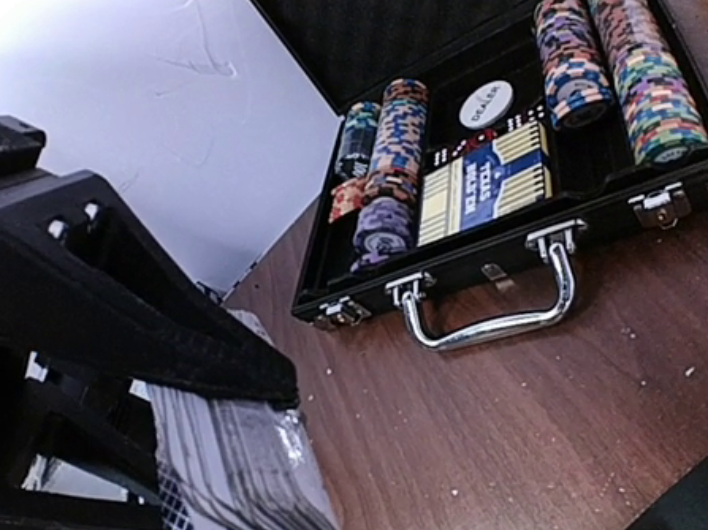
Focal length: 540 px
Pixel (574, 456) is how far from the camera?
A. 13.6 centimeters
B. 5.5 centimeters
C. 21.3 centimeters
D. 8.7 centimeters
C. 21.3 centimeters

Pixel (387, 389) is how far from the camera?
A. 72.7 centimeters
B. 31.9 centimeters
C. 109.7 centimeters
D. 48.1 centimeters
B. 31.9 centimeters

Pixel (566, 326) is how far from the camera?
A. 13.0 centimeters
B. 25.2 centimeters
B. 25.2 centimeters

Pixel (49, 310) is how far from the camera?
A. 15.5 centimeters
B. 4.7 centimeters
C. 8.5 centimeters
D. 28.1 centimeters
C. 8.5 centimeters

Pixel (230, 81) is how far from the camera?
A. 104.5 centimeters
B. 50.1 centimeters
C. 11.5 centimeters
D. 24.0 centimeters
B. 50.1 centimeters

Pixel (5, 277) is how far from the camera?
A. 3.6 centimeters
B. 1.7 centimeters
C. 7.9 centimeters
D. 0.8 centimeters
C. 7.9 centimeters

